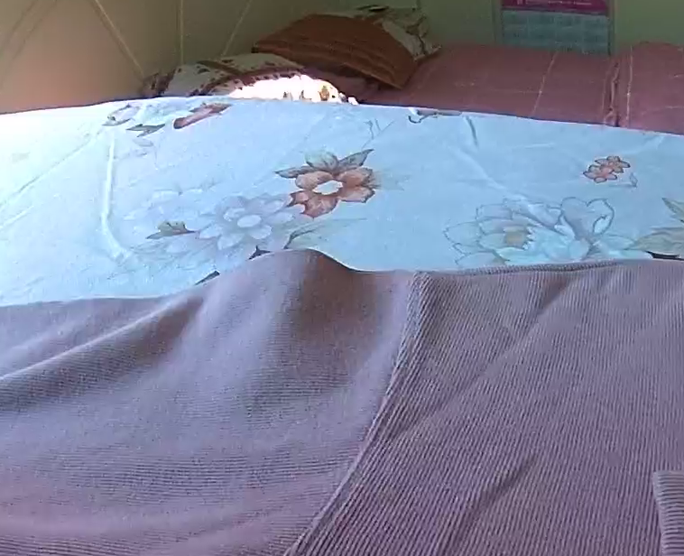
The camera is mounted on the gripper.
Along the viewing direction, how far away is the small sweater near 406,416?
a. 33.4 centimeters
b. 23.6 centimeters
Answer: b
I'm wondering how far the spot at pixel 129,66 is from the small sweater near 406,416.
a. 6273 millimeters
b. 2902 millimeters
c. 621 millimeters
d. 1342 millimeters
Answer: d
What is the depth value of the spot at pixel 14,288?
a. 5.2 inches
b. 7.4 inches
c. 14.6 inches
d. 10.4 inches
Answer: c
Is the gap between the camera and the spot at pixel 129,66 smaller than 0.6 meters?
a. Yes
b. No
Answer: b
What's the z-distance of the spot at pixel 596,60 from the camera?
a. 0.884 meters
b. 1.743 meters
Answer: b
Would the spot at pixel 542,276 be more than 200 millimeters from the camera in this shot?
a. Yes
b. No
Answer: a
